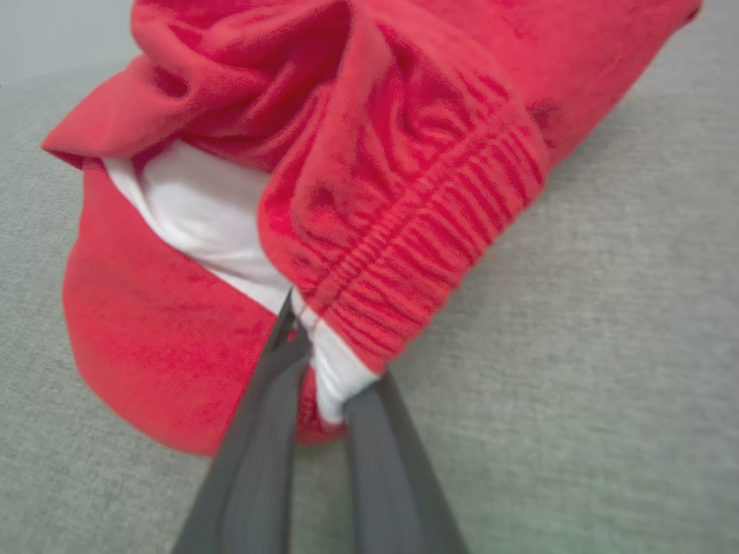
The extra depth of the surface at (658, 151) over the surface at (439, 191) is 2.4 inches.
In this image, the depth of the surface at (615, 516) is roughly 3.1 inches.
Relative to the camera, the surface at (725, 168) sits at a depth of 4.9 inches.
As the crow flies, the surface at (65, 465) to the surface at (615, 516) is 5.3 inches.
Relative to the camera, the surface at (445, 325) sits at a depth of 4.1 inches.
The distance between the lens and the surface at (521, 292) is 4.2 inches.
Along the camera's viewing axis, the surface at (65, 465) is 3.8 inches out.
